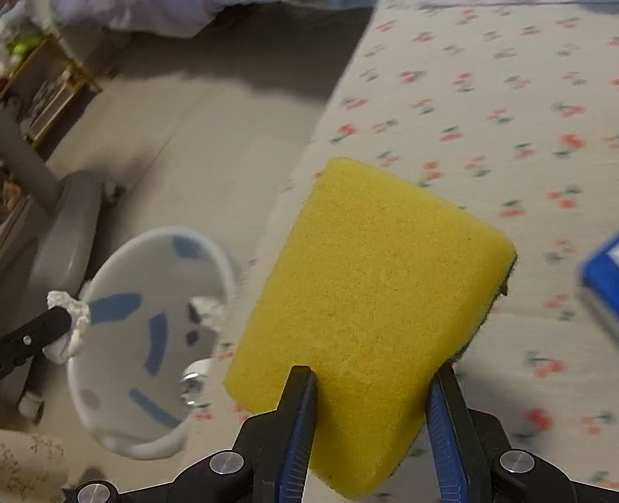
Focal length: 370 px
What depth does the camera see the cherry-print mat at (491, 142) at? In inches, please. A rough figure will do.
Roughly 9 in.
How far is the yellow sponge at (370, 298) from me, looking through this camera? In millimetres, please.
Roughly 115 mm.
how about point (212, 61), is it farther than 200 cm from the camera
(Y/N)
N.
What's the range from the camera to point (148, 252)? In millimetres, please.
Roughly 373 mm.
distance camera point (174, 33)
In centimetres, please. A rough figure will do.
Roughly 102 cm.
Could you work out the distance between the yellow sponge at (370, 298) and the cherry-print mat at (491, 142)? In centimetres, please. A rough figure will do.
Roughly 17 cm.
